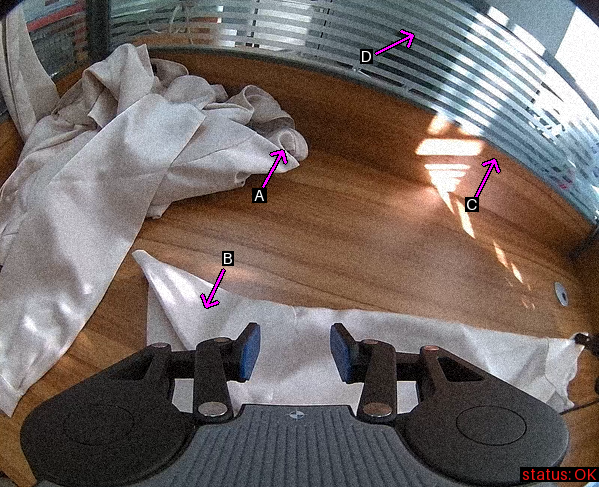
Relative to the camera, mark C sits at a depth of 39 cm.
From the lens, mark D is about 27 cm away.
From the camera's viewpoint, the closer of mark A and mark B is mark B.
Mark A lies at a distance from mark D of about 26 cm.
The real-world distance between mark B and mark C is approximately 51 cm.
